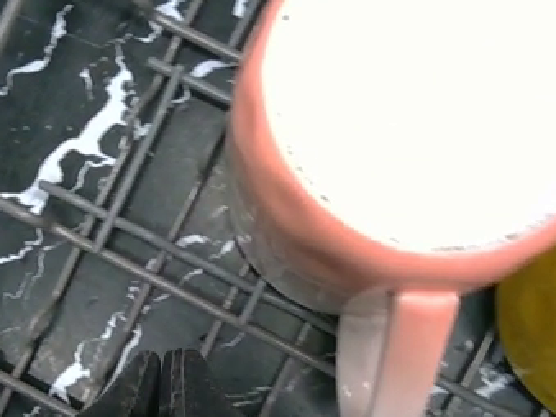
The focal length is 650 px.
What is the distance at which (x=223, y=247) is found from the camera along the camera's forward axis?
0.763ft

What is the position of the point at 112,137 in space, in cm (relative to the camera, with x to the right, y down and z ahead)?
(-6.1, -2.6, 23.6)

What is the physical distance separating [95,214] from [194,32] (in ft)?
0.243

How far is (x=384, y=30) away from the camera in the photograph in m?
0.139

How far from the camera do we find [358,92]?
13.7 cm

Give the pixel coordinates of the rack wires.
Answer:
(0, 201)

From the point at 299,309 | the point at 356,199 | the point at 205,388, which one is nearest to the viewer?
the point at 205,388

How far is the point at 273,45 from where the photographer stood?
13.8 centimetres

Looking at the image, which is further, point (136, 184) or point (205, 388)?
point (136, 184)

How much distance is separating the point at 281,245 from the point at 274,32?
1.95 inches

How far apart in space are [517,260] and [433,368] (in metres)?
0.031

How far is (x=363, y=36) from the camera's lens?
139 millimetres

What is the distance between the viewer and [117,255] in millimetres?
228

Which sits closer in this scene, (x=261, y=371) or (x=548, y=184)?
(x=548, y=184)

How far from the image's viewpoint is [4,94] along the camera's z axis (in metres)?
0.237

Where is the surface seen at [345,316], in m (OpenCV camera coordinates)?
(0.019, 0.030, 0.181)

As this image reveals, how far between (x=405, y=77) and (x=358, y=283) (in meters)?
0.044

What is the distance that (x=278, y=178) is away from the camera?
13.9 cm
